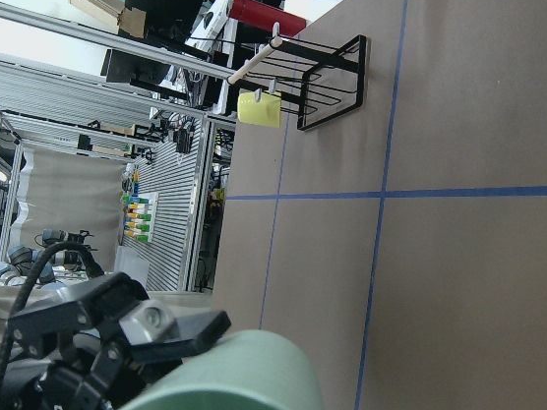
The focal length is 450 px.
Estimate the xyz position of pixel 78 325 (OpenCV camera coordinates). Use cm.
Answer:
(-9.7, 6.0, 22.9)

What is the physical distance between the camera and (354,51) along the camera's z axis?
83.5cm

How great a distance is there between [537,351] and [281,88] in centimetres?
85.6

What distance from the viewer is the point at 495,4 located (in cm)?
54.7

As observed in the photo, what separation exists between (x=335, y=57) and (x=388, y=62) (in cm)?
9.4

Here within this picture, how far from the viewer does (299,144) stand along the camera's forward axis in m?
1.007

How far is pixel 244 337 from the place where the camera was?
203 mm

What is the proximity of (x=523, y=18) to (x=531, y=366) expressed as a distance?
0.381 metres

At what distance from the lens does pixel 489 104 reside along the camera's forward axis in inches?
21.08

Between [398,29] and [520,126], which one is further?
[398,29]

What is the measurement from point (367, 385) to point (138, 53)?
3.514 ft

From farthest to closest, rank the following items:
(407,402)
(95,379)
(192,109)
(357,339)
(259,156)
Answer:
(192,109) → (259,156) → (357,339) → (407,402) → (95,379)

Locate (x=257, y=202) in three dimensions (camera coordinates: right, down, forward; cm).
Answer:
(-4.2, -0.8, 119.3)

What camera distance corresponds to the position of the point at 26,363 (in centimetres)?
25.9

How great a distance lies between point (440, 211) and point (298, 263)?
0.398 metres

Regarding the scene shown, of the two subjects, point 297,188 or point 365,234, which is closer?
point 365,234

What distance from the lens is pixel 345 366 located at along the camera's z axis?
2.409 feet

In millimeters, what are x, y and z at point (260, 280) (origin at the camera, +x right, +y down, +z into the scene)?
(-32, 184, 1102)

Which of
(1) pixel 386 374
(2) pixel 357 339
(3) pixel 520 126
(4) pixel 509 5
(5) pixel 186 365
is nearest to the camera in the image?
(5) pixel 186 365

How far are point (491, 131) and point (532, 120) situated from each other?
2.11 inches

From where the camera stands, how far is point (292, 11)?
4.692ft

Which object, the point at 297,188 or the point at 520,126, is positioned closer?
the point at 520,126

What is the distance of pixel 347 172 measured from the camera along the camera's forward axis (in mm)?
807
